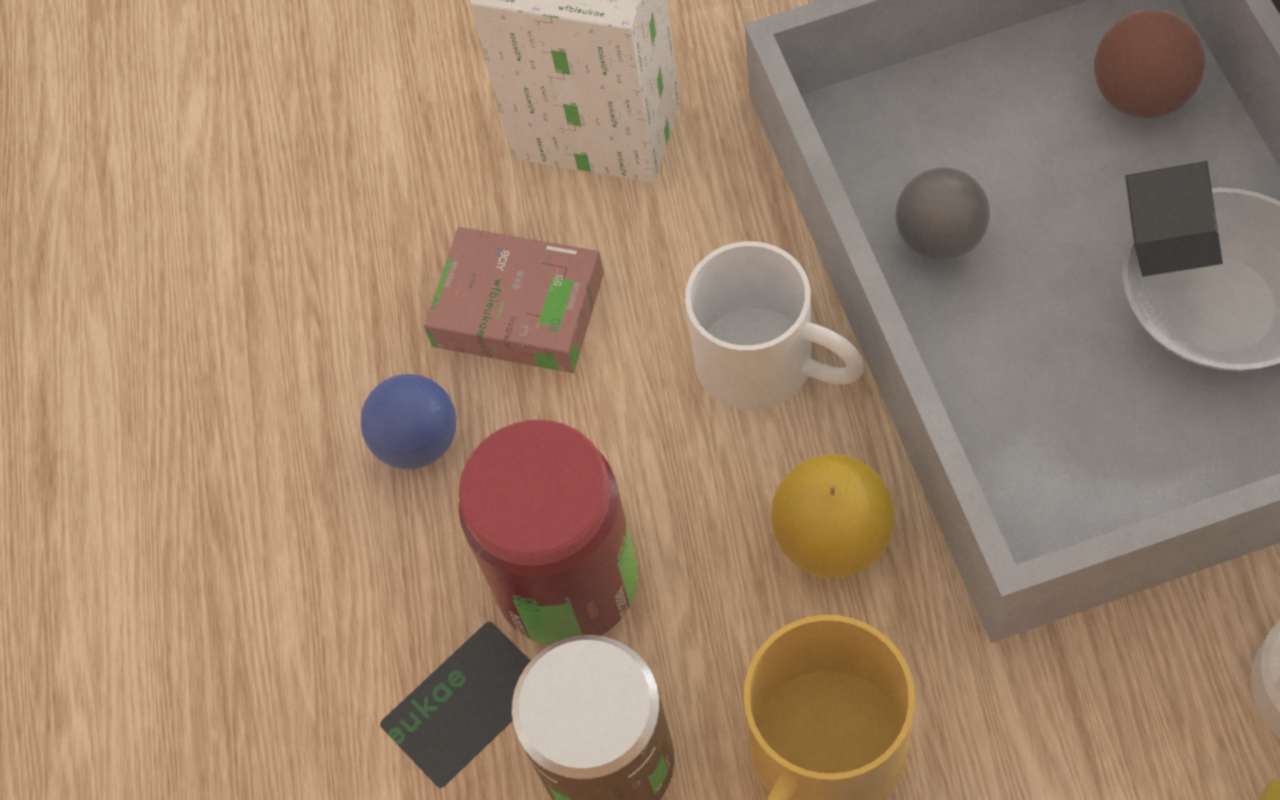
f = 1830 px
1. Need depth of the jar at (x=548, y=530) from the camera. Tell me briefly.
About 92.4 cm from the camera.
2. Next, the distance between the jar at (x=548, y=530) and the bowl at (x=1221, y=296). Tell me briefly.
~44.7 cm
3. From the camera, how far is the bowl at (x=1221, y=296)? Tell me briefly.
About 109.2 cm.
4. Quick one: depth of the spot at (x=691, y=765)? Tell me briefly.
The depth is 100.3 cm.
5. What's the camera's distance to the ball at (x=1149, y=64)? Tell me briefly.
I'd say 110.5 cm.
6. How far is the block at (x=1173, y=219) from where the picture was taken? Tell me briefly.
Around 102.7 cm.
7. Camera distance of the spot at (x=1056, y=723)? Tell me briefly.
The depth is 99.4 cm.
